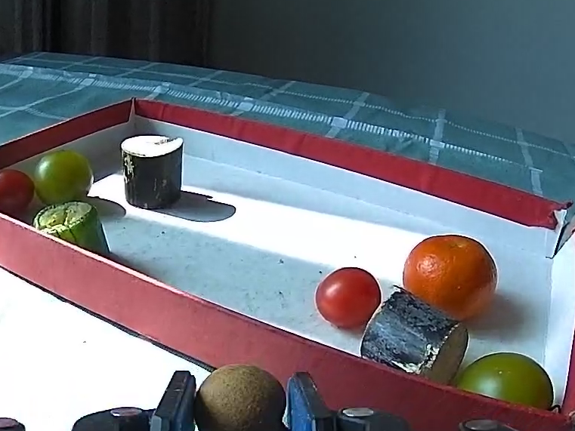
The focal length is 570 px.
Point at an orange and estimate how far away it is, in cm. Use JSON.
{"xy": [449, 273], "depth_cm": 23.6}
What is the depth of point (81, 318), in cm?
23.6
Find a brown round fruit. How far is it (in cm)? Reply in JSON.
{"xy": [239, 399], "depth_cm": 13.0}
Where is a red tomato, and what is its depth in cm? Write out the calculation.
Pixel: (349, 294)
Endpoints: (329, 322), (366, 271)
Size in pixels = √((366 − 329)² + (322 − 271)²) = 63 px
True size ≈ 2.7 cm
Depth = focal length × true size / size in pixels = 570 × 2.7 / 63 = 24.4 cm
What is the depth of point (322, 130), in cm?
48.4
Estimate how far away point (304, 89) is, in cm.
62.3
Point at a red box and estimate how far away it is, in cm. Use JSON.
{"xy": [214, 334], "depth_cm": 20.1}
